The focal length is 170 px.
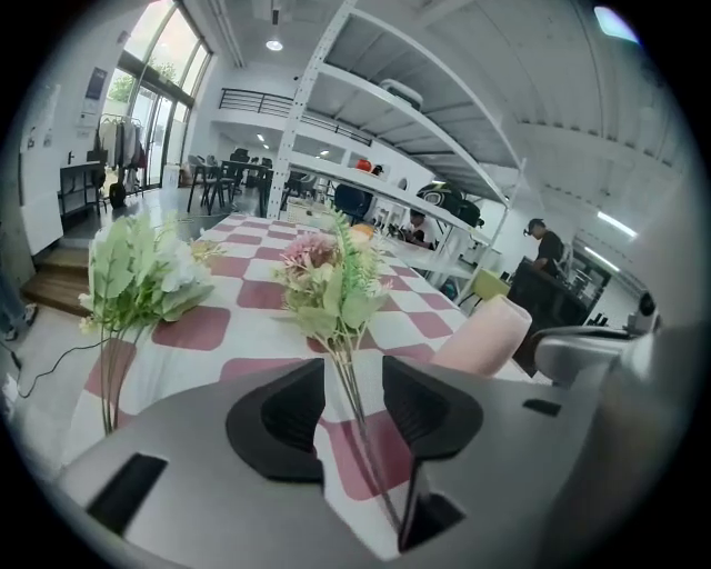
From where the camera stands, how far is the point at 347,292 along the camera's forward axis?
0.154m

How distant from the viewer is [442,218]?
1027 mm

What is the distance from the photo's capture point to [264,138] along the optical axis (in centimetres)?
397.4

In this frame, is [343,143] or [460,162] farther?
[343,143]

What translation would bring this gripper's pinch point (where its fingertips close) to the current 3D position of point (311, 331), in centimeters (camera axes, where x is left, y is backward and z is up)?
(4.7, -3.9, 0.4)

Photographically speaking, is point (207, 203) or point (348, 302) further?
point (207, 203)

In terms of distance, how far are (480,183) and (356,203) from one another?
5.078 ft

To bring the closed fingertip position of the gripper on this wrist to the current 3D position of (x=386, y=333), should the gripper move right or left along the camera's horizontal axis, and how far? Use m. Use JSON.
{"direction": "right", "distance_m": 0.039}

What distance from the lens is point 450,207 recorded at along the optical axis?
1.194 meters

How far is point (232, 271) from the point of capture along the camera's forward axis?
240 mm

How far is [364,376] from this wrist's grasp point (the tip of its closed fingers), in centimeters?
7.2

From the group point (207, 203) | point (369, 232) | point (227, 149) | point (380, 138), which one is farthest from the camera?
point (227, 149)

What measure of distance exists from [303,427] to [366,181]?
33.70 inches

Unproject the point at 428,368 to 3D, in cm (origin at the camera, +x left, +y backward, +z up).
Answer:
(-3.3, -6.4, -3.9)

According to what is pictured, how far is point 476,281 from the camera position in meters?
2.076

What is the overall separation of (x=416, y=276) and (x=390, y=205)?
411.8 cm

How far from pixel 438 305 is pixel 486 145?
5.941 ft

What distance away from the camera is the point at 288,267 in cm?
17.4

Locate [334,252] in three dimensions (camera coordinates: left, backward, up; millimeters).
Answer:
(21, -193, 30)

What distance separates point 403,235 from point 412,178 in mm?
3040

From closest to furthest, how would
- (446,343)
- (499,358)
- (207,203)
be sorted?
(499,358) → (446,343) → (207,203)

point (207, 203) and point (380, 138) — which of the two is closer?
point (380, 138)

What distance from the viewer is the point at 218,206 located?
6.803 ft

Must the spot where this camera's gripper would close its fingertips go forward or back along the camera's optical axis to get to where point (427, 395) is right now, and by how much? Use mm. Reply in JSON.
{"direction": "back", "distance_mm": 58}

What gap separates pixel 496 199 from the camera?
4.121 ft

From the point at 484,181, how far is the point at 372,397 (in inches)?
63.14

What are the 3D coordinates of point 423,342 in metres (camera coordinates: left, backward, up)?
(-0.106, -0.232, -0.097)
